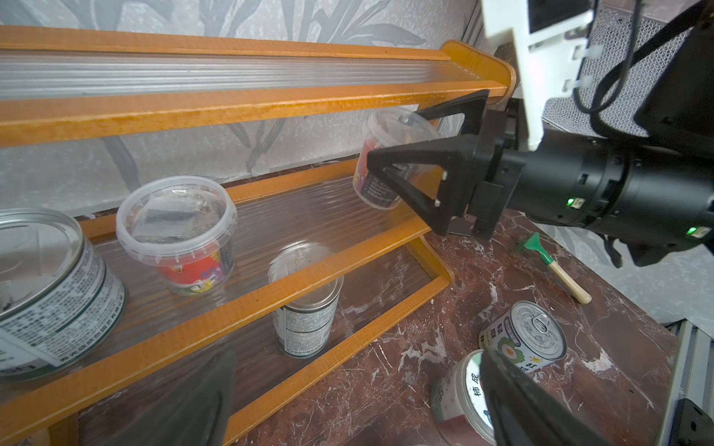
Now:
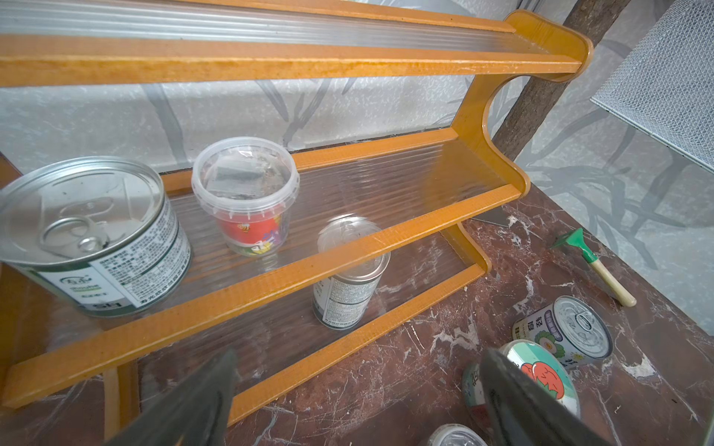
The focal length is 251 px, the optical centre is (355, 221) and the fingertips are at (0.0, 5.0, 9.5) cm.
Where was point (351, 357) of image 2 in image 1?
[317, 385]
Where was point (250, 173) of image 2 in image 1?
[183, 213]
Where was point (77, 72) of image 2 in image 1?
out of view
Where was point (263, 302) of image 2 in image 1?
[203, 343]
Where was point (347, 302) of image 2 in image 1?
[304, 330]
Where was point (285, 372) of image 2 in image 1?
[245, 411]
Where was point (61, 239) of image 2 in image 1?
out of view
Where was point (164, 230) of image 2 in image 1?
[84, 281]
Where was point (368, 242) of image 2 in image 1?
[318, 269]
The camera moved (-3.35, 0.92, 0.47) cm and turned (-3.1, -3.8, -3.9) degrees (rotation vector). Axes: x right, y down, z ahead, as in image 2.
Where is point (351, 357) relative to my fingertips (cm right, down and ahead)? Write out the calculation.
In image 1: (317, 385)
Lens distortion: small
Corrected for the turn = (317, 385) rotated by (3.1, 3.8, 3.9) degrees = (325, 363)
Disparity in x = 325 − 351 = -26 px
Pixels from centre = 325 − 355 = -30 px
Depth = (focal length × move right − pixels from centre × move ahead) ÷ disparity = (251 × (-3.35) − (-30) × 0.47) ÷ (-26) = (-840.85 − (-14.1)) ÷ (-26) = -826.75 ÷ (-26) = 31.8 cm
Right of the camera ≈ -0.4 cm
Down from the camera ≈ 16.1 cm
Offset = (right, down, depth) − fingertips = (-0.4, 16.1, 31.8) − (0.0, 5.0, 9.5) = (-0.4, 11.1, 22.3) cm
Would closing now pinch that exact spot? no
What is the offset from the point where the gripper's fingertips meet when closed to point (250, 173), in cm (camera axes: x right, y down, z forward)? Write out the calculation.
In image 1: (183, 213)
Lens distortion: small
Corrected for the turn = (183, 213) rotated by (3.1, 3.8, 3.9) degrees = (207, 189)
Disparity in x = 207 − 250 = -43 px
Pixels from centre = 207 − 355 = -148 px
Depth = (focal length × move right − pixels from centre × move ahead) ÷ disparity = (251 × (-3.35) − (-148) × 0.47) ÷ (-43) = (-840.85 − (-69.56)) ÷ (-43) = -771.29 ÷ (-43) = 17.9 cm
Right of the camera ≈ -7.5 cm
Down from the camera ≈ -3.2 cm
Offset = (right, down, depth) − fingertips = (-7.5, -3.2, 17.9) − (0.0, 5.0, 9.5) = (-7.5, -8.2, 8.4) cm
Would closing now pinch that exact spot? no
